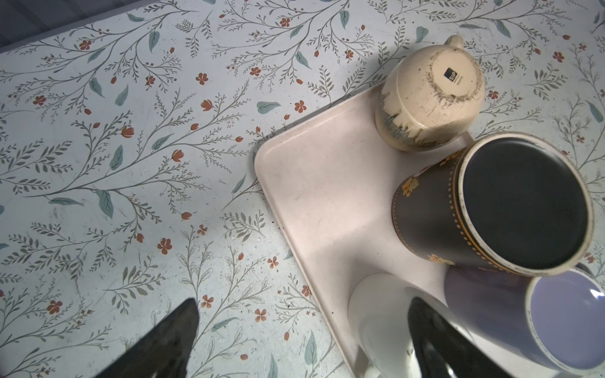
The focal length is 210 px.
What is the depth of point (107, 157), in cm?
27.1
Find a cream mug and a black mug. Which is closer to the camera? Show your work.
Cream mug: pixel (429, 95), depth ≈ 20.1 cm
Black mug: pixel (521, 203), depth ≈ 15.7 cm
Depths: 15.7 < 20.1
Closer: black mug
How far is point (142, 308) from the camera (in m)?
0.238
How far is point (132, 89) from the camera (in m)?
0.290
